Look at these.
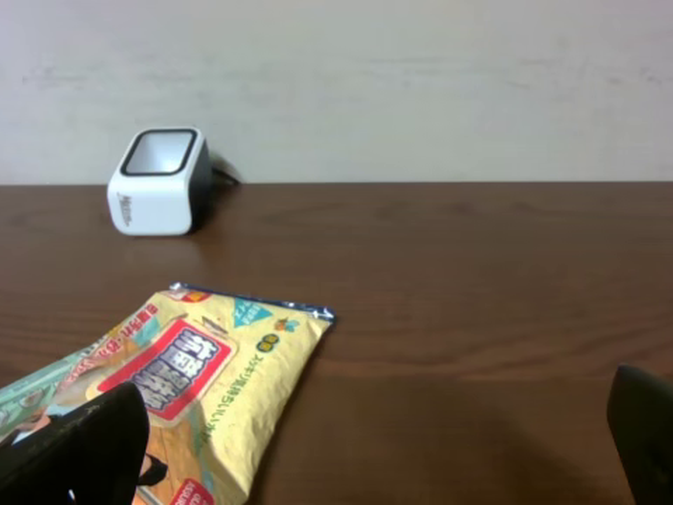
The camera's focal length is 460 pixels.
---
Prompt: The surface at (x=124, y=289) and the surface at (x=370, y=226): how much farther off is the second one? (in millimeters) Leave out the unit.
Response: 79

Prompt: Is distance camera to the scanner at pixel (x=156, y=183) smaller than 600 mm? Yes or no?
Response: yes

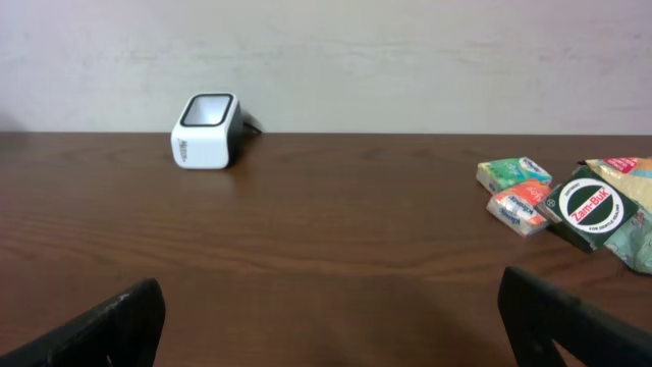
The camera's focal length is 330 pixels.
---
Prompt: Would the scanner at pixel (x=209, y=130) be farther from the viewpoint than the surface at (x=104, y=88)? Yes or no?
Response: no

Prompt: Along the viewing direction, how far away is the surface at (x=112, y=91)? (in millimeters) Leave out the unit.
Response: 611

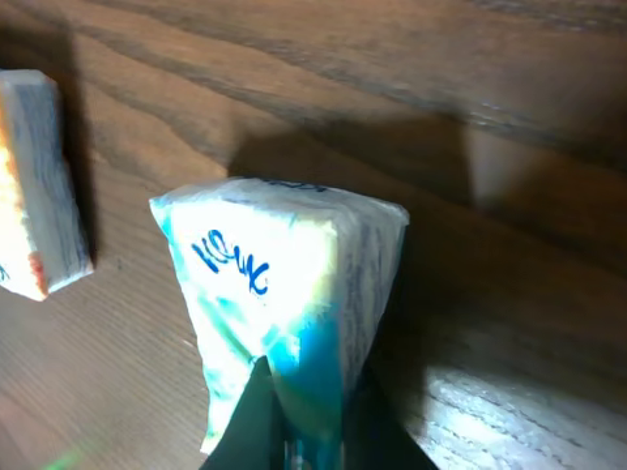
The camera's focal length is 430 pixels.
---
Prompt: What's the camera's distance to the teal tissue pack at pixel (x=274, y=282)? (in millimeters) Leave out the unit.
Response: 75

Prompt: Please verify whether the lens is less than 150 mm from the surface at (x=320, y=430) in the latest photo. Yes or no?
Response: yes

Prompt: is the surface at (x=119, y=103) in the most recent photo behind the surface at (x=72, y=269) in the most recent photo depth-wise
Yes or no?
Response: no

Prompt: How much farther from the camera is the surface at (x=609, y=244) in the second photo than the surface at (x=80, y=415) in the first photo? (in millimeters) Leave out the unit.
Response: 254

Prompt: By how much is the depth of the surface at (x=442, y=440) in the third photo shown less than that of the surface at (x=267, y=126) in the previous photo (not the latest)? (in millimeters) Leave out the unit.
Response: 521

